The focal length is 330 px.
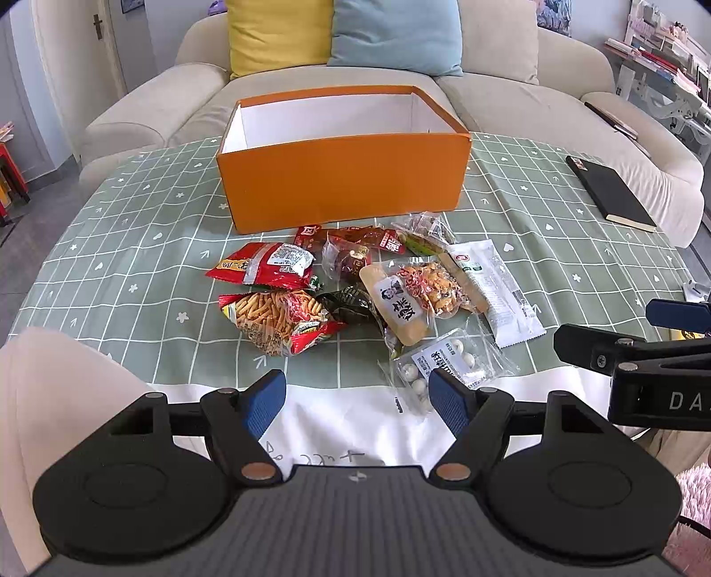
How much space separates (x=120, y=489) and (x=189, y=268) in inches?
13.71

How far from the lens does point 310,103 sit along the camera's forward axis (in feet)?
1.499

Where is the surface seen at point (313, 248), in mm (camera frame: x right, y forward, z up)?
(-47, 356, 52)

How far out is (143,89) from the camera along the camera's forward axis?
0.715 meters

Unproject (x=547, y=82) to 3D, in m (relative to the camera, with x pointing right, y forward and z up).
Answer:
(0.779, 0.978, 0.878)

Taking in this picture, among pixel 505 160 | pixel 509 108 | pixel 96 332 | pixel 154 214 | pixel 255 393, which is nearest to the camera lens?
pixel 255 393

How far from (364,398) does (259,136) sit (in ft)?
1.460

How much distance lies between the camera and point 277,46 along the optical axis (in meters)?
0.862

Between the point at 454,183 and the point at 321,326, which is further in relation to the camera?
the point at 454,183

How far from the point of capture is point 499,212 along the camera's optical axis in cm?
42.7

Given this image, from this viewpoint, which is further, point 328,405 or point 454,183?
point 454,183

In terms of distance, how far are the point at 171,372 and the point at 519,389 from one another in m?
0.324

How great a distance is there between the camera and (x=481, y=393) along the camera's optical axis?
0.331 feet

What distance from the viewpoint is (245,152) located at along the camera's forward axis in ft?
1.005

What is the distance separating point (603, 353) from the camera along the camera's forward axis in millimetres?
104

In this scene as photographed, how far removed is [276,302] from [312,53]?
3.427 feet

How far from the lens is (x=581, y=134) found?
0.667m

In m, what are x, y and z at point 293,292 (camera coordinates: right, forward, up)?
(-0.053, 0.272, 0.003)

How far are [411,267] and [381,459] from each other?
7.16 inches

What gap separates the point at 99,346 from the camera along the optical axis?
0.286 metres

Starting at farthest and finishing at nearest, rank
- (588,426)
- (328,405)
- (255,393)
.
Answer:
1. (328,405)
2. (255,393)
3. (588,426)

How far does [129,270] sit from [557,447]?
45.7 centimetres

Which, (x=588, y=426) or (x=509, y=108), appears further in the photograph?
(x=509, y=108)
